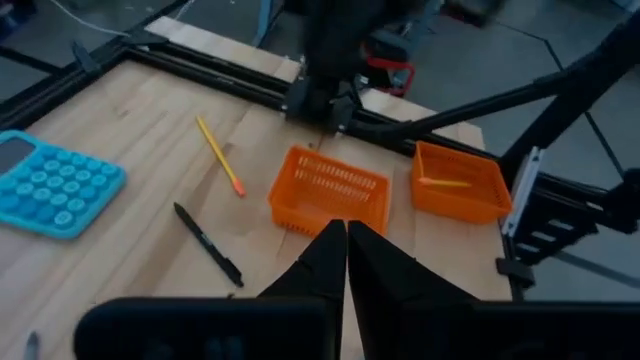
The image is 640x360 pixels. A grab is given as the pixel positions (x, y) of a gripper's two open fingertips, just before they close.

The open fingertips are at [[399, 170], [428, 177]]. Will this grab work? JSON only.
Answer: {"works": true}

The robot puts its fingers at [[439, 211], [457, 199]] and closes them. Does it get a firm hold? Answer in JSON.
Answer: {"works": true}

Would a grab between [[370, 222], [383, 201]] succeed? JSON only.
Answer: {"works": false, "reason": "too_narrow"}

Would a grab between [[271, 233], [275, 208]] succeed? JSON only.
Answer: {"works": false, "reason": "finger_hits_object"}

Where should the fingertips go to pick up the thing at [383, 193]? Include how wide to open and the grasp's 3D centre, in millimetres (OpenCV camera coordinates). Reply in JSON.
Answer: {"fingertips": [[271, 170], [296, 183]], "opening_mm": 41, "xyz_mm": [-54, -8, 464]}

